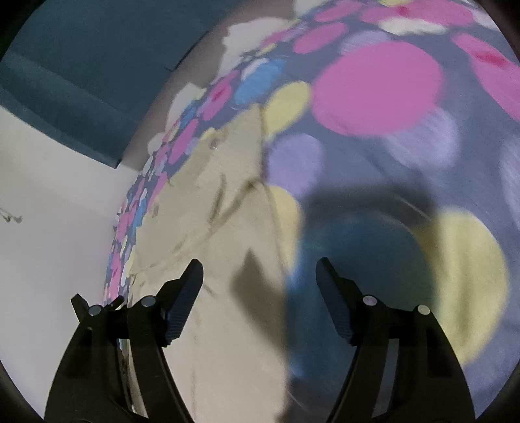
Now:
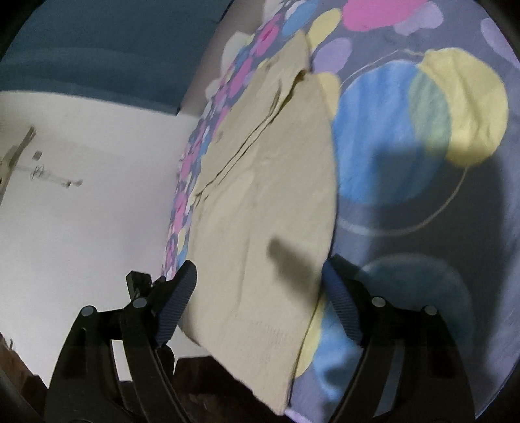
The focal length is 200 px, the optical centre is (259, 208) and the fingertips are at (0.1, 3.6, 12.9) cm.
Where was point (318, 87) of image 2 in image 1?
[271, 210]
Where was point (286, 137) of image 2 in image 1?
[229, 271]
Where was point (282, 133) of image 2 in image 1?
[223, 259]
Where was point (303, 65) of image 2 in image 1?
[254, 167]
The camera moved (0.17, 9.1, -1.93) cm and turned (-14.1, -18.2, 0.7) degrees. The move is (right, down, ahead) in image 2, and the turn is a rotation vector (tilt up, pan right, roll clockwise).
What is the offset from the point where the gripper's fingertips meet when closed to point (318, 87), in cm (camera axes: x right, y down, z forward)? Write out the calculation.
In image 1: (271, 210)
Lens distortion: too large to triangulate
Depth by eye ≈ 17.6 cm
Right of the camera ≈ 6.2 cm
Down from the camera ≈ -12.9 cm
Offset = (right, down, depth) − fingertips = (6.2, -12.9, 17.6) − (0.1, 3.6, 12.9) = (6.1, -16.5, 4.7) cm
Between the fingers? no
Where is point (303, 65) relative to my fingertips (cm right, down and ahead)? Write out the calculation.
In image 1: (254, 167)
Lens distortion: too large to triangulate
Depth by eye ≈ 21.4 cm
Right of the camera ≈ 5.9 cm
Down from the camera ≈ -19.4 cm
Offset = (right, down, depth) − fingertips = (5.9, -19.4, 21.4) − (0.1, 3.6, 12.9) = (5.8, -23.0, 8.5) cm
Between the fingers? no
